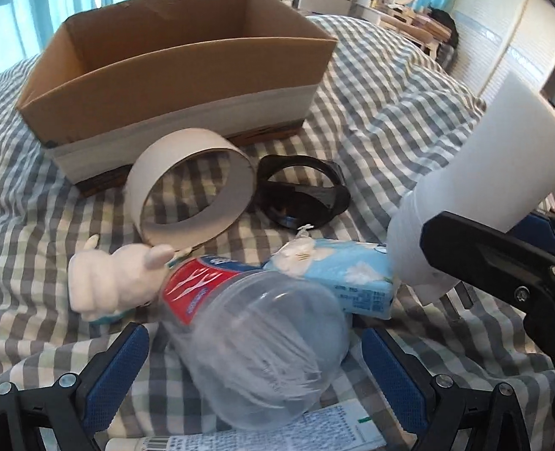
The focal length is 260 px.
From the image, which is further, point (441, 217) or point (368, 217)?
point (368, 217)

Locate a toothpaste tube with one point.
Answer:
[248,444]

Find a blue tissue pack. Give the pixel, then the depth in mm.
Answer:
(353, 280), 116 mm

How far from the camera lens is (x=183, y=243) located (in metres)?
0.177

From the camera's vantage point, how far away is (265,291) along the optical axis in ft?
0.296

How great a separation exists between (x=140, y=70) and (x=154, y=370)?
0.163m

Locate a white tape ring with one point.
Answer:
[163, 149]

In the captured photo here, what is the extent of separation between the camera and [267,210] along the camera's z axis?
195 mm

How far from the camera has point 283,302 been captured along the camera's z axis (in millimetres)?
91

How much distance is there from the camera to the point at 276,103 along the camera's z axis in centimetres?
19.1

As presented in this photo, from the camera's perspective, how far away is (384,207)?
0.189 m

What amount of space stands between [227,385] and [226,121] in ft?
0.568

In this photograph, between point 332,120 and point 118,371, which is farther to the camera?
point 332,120

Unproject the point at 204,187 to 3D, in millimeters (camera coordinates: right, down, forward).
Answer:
(-59, -32, 206)

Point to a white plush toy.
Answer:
(108, 275)

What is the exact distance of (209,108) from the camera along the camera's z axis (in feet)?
0.535

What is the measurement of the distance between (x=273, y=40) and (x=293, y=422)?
206 mm

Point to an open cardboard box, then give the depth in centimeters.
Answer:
[180,60], 12.0 centimeters

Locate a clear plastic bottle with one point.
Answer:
(265, 368)

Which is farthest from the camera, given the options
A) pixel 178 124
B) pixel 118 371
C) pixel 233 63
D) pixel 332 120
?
pixel 332 120

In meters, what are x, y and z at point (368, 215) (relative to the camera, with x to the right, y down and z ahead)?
(0.071, -0.009, 0.196)

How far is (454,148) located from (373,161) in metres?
0.079

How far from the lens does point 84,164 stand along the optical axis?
144mm
